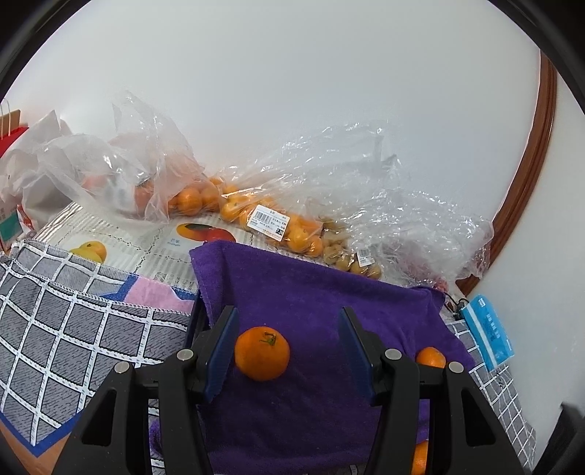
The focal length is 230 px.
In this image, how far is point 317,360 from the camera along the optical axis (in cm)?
19.5

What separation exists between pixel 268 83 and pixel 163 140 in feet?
0.703

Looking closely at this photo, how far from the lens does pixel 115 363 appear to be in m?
0.117

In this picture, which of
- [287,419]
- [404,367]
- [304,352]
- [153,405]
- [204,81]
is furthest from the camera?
[204,81]

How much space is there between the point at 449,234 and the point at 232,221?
331 mm

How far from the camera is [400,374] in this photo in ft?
0.208

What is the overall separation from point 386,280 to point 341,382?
218 mm

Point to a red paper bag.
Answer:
(11,128)

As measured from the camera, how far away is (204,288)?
17.3 centimetres

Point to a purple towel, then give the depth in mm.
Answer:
(322, 311), 251 mm

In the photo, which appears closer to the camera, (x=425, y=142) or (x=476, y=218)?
(x=476, y=218)

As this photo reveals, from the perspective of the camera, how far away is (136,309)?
0.532 feet

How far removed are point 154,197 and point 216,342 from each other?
0.172 meters

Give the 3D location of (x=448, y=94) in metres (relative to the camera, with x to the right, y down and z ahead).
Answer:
(0.325, -0.328, 0.282)

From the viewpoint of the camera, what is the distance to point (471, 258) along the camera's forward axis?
1.333ft

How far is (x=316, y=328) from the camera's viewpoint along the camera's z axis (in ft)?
0.744

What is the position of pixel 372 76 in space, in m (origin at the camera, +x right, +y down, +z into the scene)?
(0.143, -0.307, 0.279)

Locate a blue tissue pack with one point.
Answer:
(486, 331)

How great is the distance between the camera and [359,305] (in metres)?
0.280

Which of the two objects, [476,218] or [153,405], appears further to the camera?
[476,218]
